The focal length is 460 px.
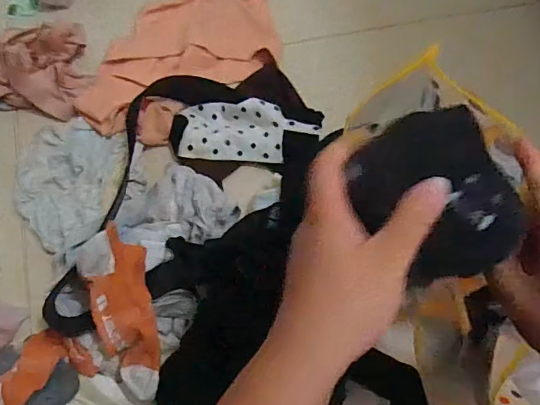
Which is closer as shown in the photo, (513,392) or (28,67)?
(513,392)

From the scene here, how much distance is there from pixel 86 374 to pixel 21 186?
9.09 inches

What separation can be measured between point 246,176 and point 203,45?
0.617ft

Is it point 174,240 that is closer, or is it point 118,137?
point 174,240

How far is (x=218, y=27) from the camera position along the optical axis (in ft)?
1.983

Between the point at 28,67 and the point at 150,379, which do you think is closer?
the point at 150,379

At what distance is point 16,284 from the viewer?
0.470m

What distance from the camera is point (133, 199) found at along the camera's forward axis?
509mm

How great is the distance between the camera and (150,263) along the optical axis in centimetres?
45.9

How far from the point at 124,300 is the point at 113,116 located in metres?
0.222

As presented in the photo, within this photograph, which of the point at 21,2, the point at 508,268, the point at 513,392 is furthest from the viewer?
the point at 21,2

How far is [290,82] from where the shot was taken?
58.5cm

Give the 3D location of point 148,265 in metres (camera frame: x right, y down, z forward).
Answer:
(-0.126, 0.065, 0.457)

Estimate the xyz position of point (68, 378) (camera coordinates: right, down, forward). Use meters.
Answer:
(-0.198, 0.172, 0.417)

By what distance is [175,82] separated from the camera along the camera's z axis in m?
0.617

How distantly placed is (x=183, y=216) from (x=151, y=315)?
11.3cm

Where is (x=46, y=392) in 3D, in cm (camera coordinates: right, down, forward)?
(-21.3, 18.0, 40.1)

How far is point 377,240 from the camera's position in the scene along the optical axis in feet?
0.776

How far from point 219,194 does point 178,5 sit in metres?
0.280

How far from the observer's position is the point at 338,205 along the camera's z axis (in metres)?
0.247

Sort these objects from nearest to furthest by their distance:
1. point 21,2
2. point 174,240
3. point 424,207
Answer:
point 424,207
point 174,240
point 21,2

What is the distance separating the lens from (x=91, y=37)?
22.87 inches

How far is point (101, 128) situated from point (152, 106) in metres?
0.065
